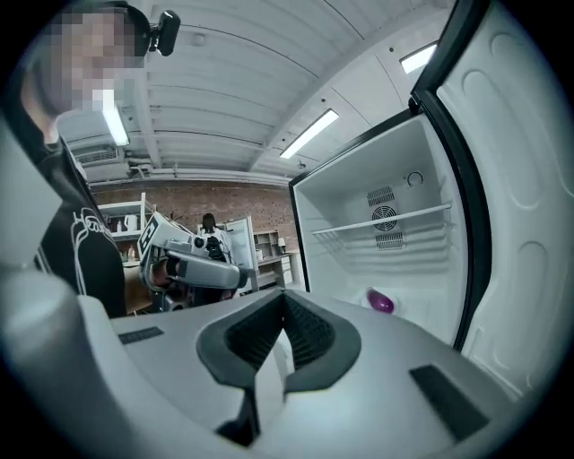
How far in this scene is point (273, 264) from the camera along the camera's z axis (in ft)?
10.403

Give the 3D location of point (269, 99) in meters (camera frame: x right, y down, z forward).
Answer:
(-0.225, -1.751, 1.472)

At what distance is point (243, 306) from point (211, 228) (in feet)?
5.896

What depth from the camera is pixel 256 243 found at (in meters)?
3.046

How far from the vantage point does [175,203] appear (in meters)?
2.223

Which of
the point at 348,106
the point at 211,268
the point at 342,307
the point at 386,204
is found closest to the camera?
the point at 342,307

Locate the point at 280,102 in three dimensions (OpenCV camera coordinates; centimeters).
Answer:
(-7.9, -177.3, 154.8)

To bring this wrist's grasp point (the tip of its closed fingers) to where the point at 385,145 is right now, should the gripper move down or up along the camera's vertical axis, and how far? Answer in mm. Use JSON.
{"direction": "up", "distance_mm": 226}

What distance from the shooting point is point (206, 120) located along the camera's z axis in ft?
5.073

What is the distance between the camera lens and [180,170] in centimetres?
206.6

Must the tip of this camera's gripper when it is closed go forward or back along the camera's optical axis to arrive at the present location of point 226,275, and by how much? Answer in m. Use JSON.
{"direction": "forward", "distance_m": 0.020}

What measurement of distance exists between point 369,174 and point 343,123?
2580mm

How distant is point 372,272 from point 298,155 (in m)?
3.135

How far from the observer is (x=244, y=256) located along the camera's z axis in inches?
80.53

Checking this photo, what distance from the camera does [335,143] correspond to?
268.5 centimetres

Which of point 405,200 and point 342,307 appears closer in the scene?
point 342,307

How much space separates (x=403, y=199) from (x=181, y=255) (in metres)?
0.534

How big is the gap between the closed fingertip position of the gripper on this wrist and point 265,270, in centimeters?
317.1

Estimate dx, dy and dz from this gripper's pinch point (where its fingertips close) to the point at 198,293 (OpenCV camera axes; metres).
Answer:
(-0.111, 0.039, 0.049)

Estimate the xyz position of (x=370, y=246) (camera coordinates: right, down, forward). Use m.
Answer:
(0.306, 0.075, 0.439)

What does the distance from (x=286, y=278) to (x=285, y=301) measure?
3.025 meters

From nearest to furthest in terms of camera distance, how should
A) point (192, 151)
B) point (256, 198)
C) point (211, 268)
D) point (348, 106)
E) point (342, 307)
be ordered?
point (342, 307), point (211, 268), point (348, 106), point (192, 151), point (256, 198)

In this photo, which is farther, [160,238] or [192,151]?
[192,151]

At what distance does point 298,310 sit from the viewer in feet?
0.277

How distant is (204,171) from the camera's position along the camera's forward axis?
2351mm

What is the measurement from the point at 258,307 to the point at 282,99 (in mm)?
2318
